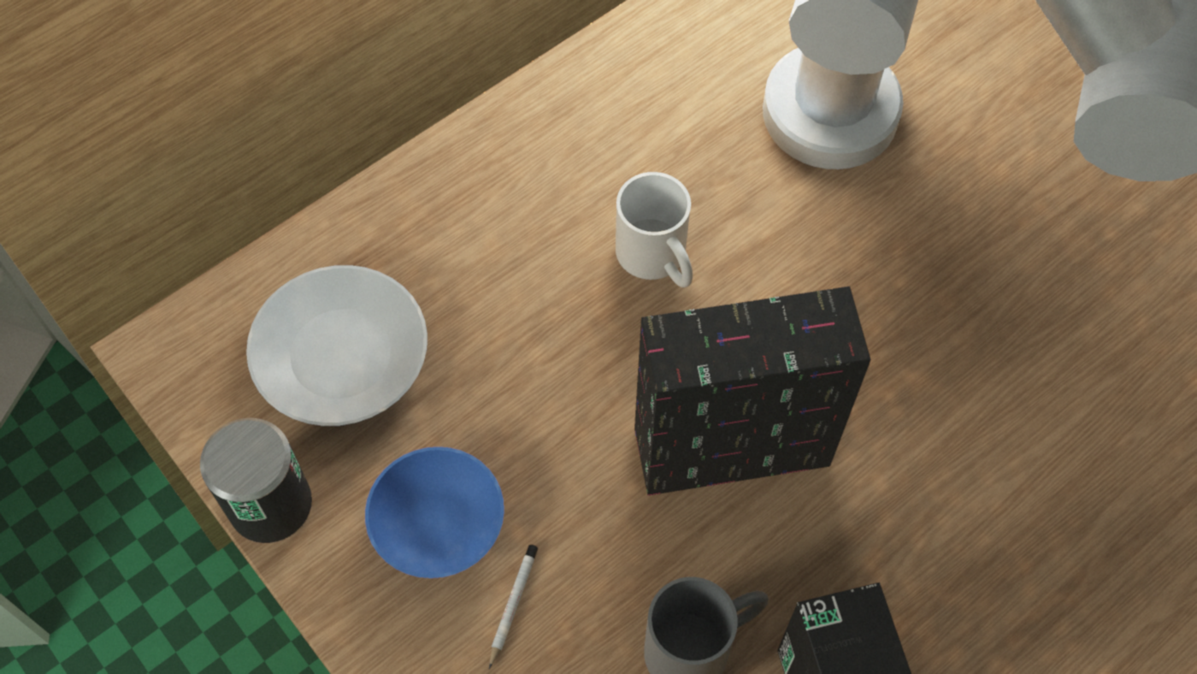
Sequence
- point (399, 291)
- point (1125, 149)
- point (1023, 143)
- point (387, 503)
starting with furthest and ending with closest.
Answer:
point (1023, 143) → point (399, 291) → point (387, 503) → point (1125, 149)

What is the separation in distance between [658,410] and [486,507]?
8.85 inches

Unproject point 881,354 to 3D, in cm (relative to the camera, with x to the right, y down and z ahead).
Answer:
(26.4, 1.6, 135.6)

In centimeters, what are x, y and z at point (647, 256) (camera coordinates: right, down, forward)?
(4.6, -7.5, 135.4)

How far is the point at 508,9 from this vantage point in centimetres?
164.3

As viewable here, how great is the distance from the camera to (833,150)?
4.662 ft

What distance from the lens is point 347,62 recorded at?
4.977ft

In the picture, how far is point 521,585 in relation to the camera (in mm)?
1245

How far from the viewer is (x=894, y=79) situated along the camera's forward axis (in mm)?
1458

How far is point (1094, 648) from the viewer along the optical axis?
1.230m

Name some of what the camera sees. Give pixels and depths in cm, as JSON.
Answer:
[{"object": "bowl", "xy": [434, 512], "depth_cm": 127.9}, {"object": "pen", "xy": [513, 602], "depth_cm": 123.7}]

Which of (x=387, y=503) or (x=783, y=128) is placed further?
(x=783, y=128)

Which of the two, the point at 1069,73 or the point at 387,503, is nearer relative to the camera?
the point at 387,503

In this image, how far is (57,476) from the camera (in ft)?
7.248

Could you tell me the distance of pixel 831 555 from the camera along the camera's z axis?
49.87 inches

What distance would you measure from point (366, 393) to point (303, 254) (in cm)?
16.7

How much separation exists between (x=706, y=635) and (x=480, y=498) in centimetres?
23.0

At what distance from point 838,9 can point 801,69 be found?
14.7cm
